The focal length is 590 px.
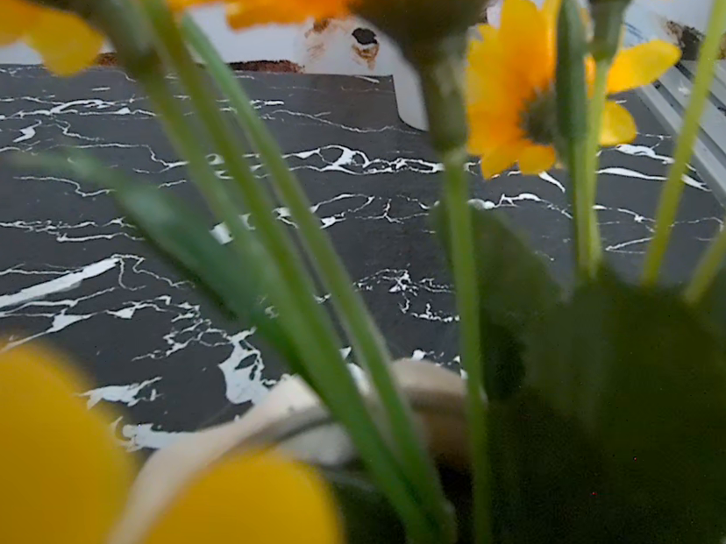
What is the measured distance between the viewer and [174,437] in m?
0.183

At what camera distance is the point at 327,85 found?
0.386m

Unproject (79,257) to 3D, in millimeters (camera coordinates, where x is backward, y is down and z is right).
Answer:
(-251, -6, -114)

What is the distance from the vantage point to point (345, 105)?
36.3 cm

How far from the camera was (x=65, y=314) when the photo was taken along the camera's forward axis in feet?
0.738

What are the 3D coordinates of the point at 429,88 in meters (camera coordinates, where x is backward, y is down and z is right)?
(-0.077, -0.023, 0.009)

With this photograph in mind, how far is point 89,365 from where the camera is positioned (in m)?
0.206

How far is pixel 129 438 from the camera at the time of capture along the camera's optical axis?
0.183 m

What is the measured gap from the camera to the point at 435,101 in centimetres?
7.8

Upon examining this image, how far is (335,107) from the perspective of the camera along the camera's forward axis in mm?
361

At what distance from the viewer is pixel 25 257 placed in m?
0.251
